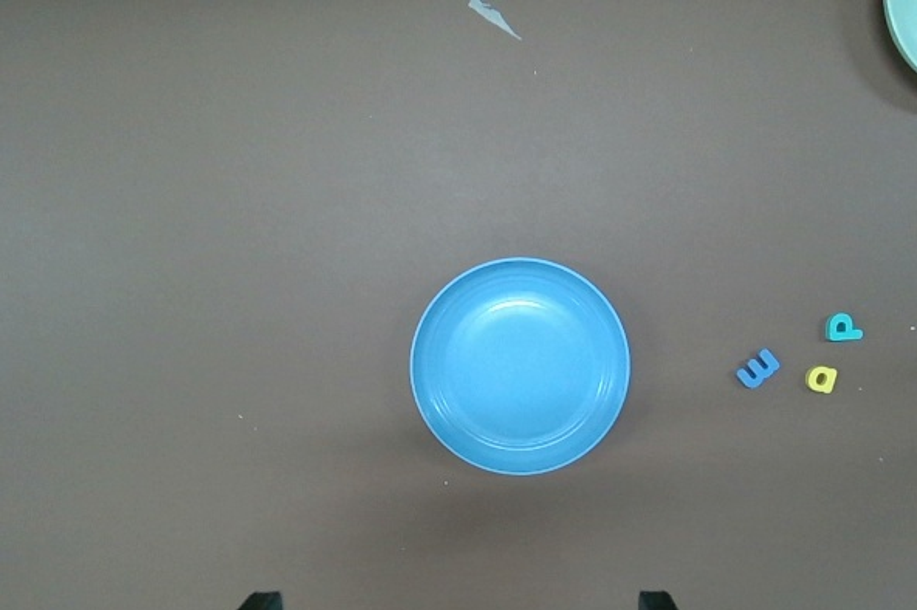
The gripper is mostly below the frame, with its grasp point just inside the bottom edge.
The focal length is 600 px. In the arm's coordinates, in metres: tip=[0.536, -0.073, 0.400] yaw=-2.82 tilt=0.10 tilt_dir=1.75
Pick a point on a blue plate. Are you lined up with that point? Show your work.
Blue plate: pixel (521, 352)
Where the gripper would land: (495, 367)
Error right in the picture: about 0.024 m
Error up in the picture: about 0.013 m
Picture right, in the arm's axes = (cos(yaw), sin(yaw)) = (cos(-2.82), sin(-2.82)) = (-0.949, -0.316)
Picture up, in the arm's axes = (-sin(yaw), cos(yaw)) = (0.316, -0.949)
Move = error right * picture right + error up * picture up = 0.024 * (-0.949, -0.316) + 0.013 * (0.316, -0.949) = (-0.019, -0.020) m
Target = tip + move = (0.536, -0.073) + (-0.019, -0.020) = (0.517, -0.093) m
Distance to move = sqrt((-0.019)^2 + (-0.020)^2) = 0.028 m
Lined up (within 0.02 m)? 0.028 >= 0.02, so no
